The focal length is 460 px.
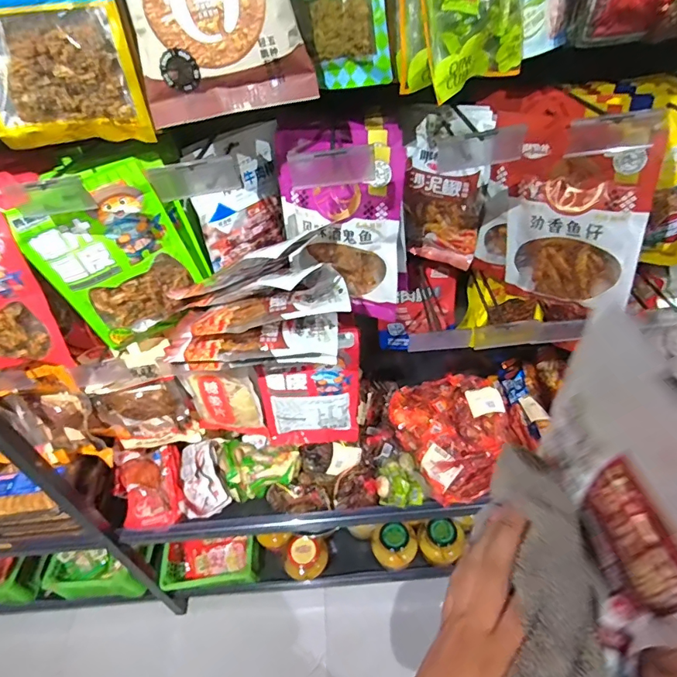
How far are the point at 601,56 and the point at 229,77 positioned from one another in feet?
1.698

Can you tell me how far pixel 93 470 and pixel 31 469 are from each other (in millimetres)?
305

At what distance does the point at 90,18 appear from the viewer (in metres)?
0.498

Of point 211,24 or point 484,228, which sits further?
point 484,228

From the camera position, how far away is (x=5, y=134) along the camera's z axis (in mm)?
567

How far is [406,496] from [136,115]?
890mm

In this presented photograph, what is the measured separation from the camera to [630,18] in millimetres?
595

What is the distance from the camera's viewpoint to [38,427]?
3.116 feet

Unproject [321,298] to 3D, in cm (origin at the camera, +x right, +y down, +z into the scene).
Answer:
(-2.5, -6.0, 68.8)

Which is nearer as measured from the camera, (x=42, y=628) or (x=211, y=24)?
(x=211, y=24)

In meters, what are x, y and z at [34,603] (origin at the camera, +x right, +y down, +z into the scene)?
(-0.926, 0.805, 1.396)

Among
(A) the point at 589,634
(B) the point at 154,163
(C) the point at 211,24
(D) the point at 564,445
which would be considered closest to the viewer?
(A) the point at 589,634

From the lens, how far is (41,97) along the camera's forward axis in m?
0.538

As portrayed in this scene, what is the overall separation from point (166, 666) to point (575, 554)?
5.398 feet

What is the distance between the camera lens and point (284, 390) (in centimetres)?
87.5

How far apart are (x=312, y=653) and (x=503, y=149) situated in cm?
146.4

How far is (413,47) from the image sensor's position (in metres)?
0.543

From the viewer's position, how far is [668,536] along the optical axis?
0.631 ft

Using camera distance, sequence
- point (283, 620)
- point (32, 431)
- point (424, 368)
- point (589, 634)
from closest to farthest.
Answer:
point (589, 634) < point (32, 431) < point (424, 368) < point (283, 620)

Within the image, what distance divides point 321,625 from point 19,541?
2.857 feet

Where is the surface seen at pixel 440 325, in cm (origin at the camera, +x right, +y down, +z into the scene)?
(23.9, -3.0, 107.6)

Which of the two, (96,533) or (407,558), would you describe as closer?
(96,533)

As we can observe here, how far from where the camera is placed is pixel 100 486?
1145mm
